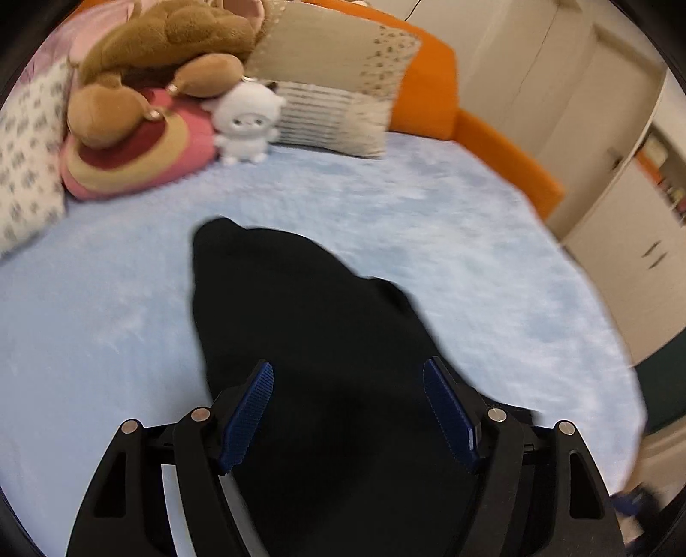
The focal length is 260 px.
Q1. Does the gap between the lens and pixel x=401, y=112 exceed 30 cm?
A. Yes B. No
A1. A.

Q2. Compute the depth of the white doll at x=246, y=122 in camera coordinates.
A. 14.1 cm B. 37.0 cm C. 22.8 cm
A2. B.

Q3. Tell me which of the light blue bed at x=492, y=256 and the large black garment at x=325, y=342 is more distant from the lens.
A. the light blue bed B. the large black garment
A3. A.

